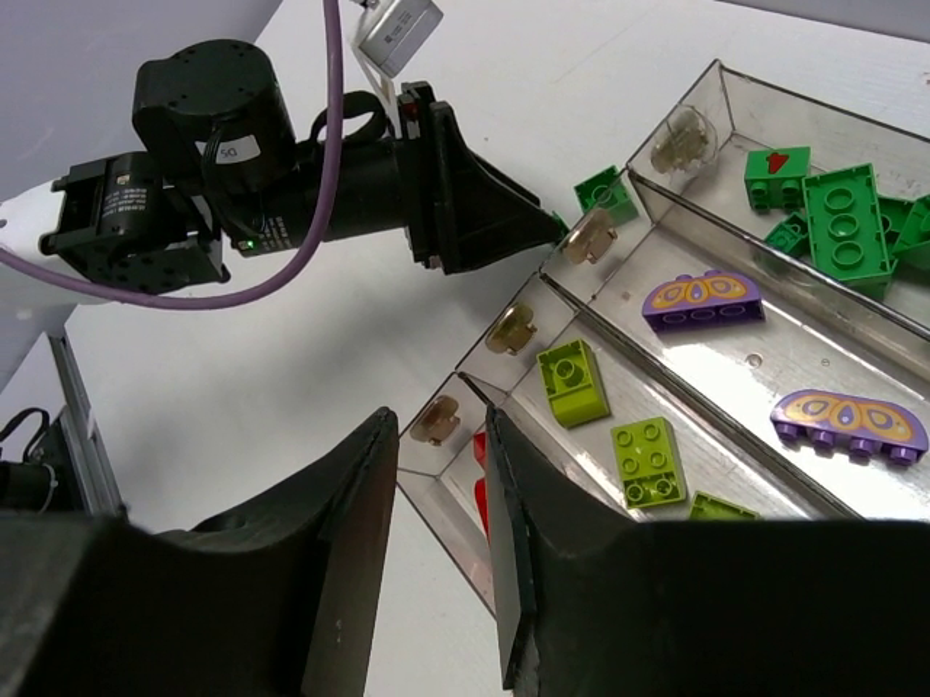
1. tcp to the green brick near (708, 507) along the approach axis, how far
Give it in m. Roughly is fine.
about 0.05 m
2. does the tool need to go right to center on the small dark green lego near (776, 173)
yes
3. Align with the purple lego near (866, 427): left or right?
right
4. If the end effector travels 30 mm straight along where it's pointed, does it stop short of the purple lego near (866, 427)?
yes
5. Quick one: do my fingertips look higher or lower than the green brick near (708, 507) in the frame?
higher
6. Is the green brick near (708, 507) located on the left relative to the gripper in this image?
no
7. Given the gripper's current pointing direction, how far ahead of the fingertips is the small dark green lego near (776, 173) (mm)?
about 202 mm
